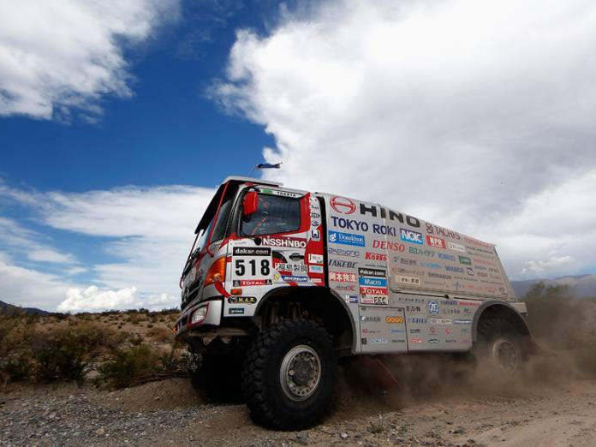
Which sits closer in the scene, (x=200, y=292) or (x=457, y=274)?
(x=200, y=292)

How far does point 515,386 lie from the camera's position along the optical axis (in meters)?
7.34

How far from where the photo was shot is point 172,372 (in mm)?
8072

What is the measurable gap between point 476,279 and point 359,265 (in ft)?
10.5

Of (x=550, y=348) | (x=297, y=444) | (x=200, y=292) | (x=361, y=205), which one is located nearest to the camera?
(x=297, y=444)

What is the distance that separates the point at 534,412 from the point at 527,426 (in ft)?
4.72

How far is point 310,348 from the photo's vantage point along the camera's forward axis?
5034 millimetres

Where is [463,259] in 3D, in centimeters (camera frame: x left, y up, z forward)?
(-302, -66, 790)

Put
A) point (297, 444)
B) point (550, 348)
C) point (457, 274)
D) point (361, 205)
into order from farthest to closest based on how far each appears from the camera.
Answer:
point (550, 348)
point (457, 274)
point (361, 205)
point (297, 444)

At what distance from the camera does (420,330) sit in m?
6.51

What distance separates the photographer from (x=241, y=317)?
4.99m

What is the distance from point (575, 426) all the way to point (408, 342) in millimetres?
2308

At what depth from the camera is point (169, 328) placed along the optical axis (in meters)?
21.1

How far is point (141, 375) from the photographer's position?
805 centimetres

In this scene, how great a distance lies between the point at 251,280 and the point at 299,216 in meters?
1.20

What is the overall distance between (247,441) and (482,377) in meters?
4.68

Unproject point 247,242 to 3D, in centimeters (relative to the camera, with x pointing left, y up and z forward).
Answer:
(63, -24, 509)

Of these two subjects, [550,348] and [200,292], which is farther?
[550,348]

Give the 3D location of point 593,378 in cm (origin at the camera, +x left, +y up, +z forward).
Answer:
(-554, -292, 828)

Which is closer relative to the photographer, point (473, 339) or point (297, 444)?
point (297, 444)

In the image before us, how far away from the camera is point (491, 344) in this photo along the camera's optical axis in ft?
25.1

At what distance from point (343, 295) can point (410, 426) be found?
1.69 metres

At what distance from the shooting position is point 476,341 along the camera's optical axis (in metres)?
7.44
